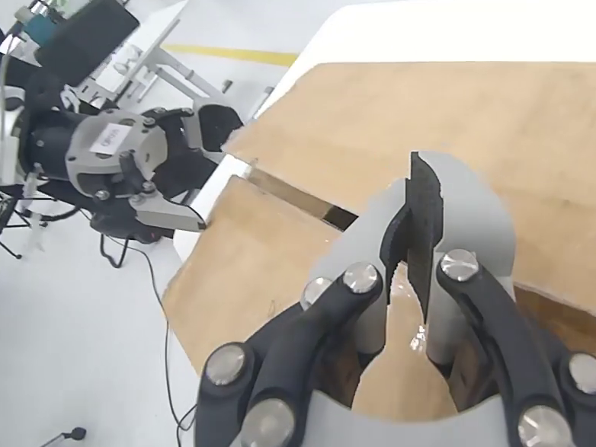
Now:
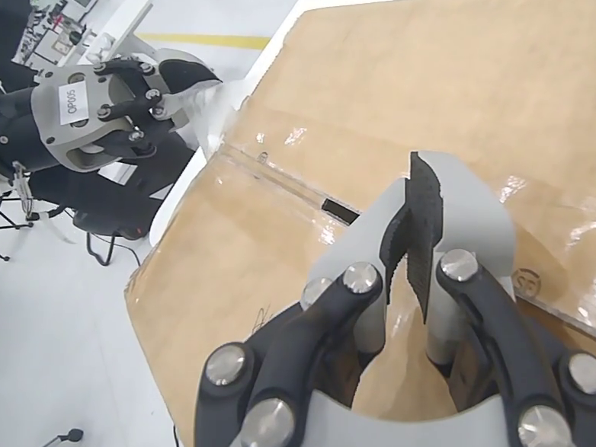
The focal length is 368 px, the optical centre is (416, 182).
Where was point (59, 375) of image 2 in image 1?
[66, 373]
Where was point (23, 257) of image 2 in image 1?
[35, 256]
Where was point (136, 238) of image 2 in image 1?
[150, 242]
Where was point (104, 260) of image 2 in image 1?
[117, 262]
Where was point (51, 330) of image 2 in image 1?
[60, 328]
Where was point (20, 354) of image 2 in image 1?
[28, 351]
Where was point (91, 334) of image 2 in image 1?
[100, 335]
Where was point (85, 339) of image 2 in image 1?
[94, 339]
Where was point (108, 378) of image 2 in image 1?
[114, 378]
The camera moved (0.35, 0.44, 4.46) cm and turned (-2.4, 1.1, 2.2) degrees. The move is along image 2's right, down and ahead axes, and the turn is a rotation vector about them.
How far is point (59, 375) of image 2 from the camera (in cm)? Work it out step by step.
Same point in image 1: (66, 373)
Lens distortion: too large to triangulate
Depth ~ 186.5 cm
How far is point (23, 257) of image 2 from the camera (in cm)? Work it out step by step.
Same point in image 1: (35, 256)
Lens distortion: too large to triangulate
Depth ~ 306.6 cm
